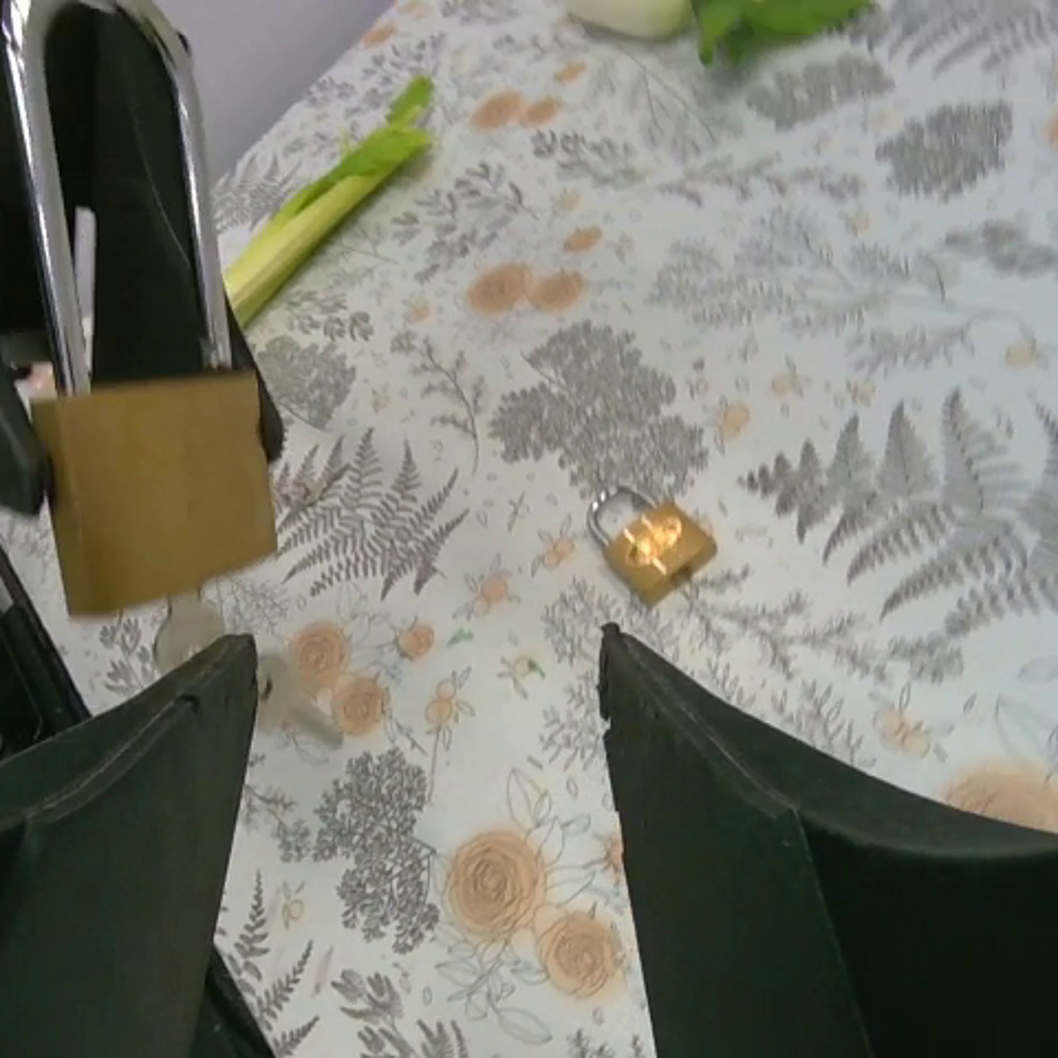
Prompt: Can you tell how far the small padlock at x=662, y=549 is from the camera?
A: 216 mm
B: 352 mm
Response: B

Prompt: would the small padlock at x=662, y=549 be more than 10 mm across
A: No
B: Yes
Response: B

